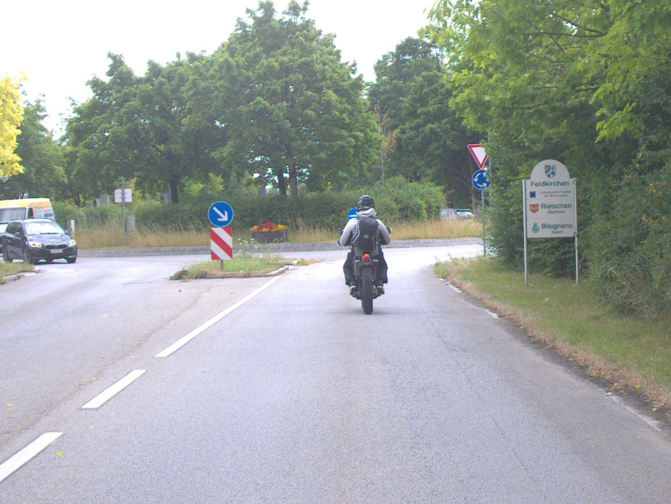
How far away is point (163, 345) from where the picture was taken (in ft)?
60.1

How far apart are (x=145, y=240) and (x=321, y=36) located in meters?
10.5

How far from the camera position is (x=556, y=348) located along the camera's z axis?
1783 cm

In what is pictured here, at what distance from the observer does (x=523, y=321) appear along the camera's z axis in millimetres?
22367

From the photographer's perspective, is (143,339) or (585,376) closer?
(585,376)

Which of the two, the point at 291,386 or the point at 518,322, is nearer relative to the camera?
the point at 291,386

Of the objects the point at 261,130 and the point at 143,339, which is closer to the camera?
the point at 143,339

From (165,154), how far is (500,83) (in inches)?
1780

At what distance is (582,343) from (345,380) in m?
4.28

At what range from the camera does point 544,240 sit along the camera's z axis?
35.5m

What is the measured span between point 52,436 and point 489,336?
977 cm

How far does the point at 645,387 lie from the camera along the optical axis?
13.7 metres

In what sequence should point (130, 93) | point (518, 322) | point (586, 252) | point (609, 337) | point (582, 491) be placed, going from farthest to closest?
point (130, 93) → point (586, 252) → point (518, 322) → point (609, 337) → point (582, 491)

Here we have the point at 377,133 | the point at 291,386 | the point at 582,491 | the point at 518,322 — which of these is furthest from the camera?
the point at 377,133

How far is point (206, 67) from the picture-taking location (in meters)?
62.9

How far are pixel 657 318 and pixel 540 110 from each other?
1029cm

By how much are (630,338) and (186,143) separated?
48358 millimetres

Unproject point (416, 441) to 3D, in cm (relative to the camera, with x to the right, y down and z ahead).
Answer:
(55, 126, 1072)

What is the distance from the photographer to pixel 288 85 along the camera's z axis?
199ft

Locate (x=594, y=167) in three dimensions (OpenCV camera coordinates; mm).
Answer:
(4679, -1522, 28730)

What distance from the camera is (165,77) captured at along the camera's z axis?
6865 centimetres

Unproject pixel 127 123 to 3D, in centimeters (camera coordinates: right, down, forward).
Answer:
(-857, -525, 6600)

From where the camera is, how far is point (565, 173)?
107ft
